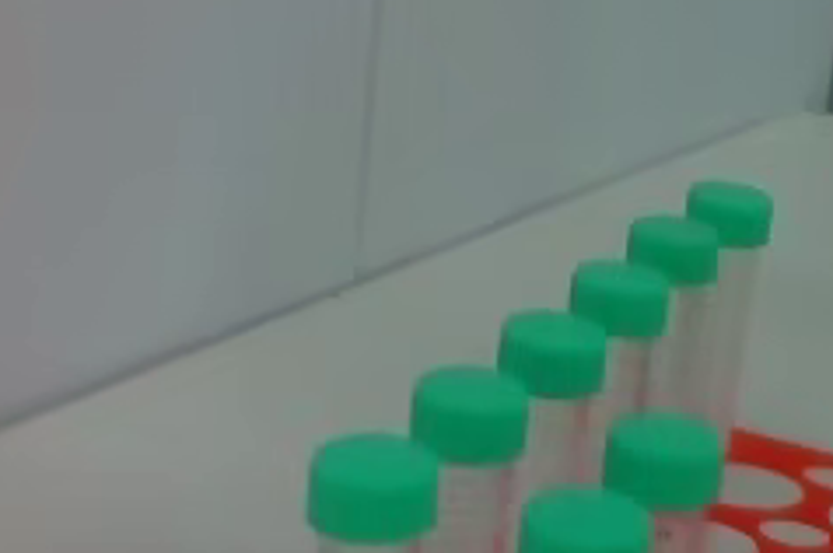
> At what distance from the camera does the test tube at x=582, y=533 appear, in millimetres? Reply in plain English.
The camera sees the test tube at x=582, y=533 at a depth of 340 mm.
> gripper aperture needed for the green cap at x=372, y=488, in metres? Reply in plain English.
A gripper closing on the green cap at x=372, y=488 needs an opening of about 0.020 m.
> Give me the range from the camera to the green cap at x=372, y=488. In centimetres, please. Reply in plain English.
The camera is separated from the green cap at x=372, y=488 by 34.6 cm.
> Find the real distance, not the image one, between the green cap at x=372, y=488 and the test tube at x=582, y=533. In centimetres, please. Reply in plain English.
The segment joining the green cap at x=372, y=488 and the test tube at x=582, y=533 has a length of 3.6 cm.
